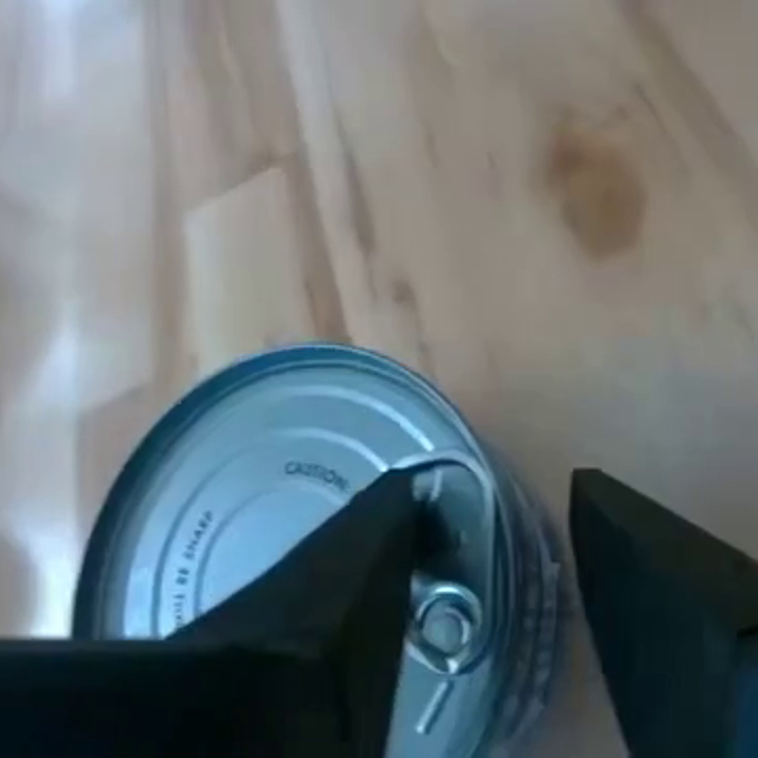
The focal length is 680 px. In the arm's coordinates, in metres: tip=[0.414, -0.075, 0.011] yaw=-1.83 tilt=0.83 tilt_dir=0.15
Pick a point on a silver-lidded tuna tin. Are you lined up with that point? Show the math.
Silver-lidded tuna tin: pixel (314, 413)
Spot straight below the gripper: (501, 505)
Offset right in the image ≈ -0.025 m
Offset up in the image ≈ 0.014 m
Image right, in the arm's axes = (cos(yaw), sin(yaw)) = (cos(-1.83), sin(-1.83)) = (-0.256, -0.967)
Image up, in the arm's axes = (-sin(yaw), cos(yaw)) = (0.967, -0.256)
Move = offset right × image right + offset up × image up = -0.025 × (-0.256, -0.967) + 0.014 × (0.967, -0.256) = (0.020, 0.021) m
Target = tip + move = (0.414, -0.075) + (0.020, 0.021) = (0.434, -0.054) m
Length of the move = √(0.020² + 0.021²) = 0.029 m
Lined up (within 0.02 m)? 0.029 ≥ 0.02, so no
